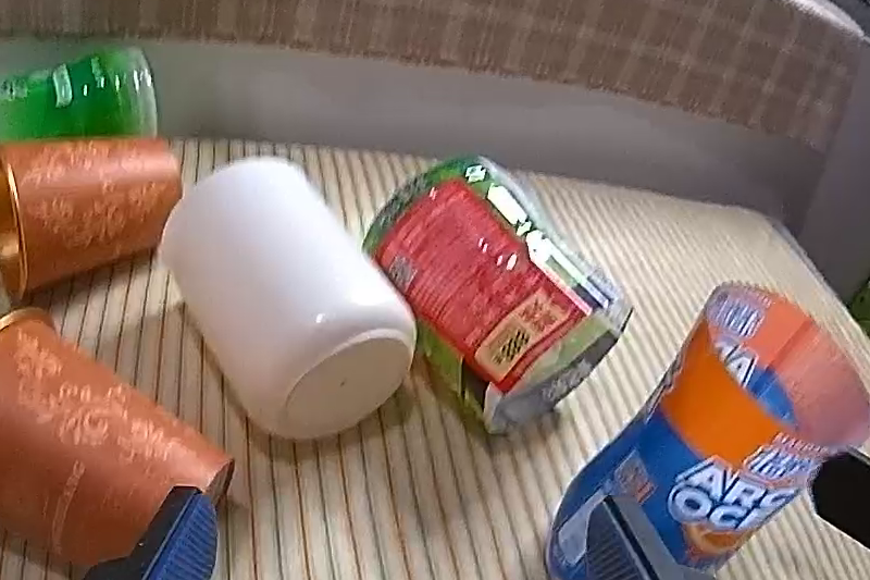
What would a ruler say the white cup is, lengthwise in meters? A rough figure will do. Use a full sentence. Judging from the image, the white cup is about 0.11 m long.
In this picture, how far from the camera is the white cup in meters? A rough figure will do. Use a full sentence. In this image, the depth of the white cup is roughly 0.22 m.
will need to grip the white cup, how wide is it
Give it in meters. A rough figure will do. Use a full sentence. Edge to edge, the white cup spans 0.07 m.
